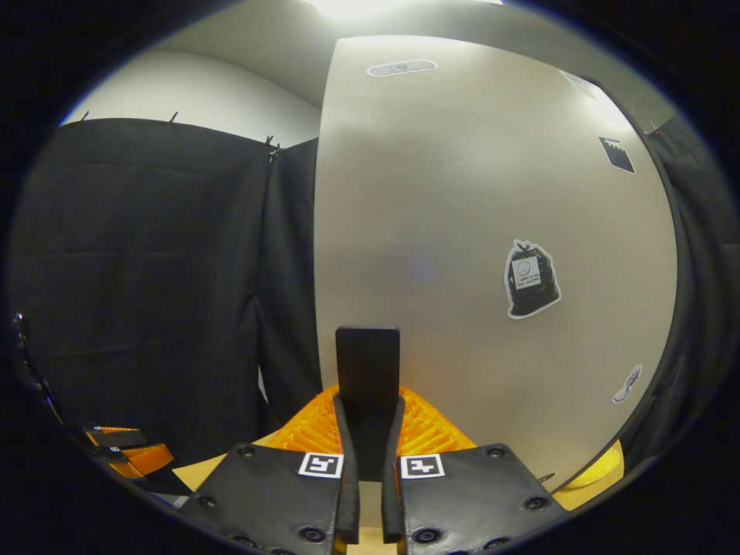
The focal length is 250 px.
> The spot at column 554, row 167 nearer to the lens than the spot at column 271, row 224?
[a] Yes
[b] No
[a] Yes
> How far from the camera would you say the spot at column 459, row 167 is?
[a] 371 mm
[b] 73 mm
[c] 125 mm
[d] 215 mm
[c] 125 mm
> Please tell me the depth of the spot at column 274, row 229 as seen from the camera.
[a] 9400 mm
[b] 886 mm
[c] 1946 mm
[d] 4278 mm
[b] 886 mm
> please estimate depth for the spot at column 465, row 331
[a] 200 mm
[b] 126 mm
[b] 126 mm
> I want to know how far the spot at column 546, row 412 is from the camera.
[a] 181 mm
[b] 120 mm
[b] 120 mm
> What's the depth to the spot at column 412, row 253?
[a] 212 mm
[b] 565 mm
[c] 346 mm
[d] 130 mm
[d] 130 mm
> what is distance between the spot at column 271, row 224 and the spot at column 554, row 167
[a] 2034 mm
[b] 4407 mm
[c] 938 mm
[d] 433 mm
[c] 938 mm
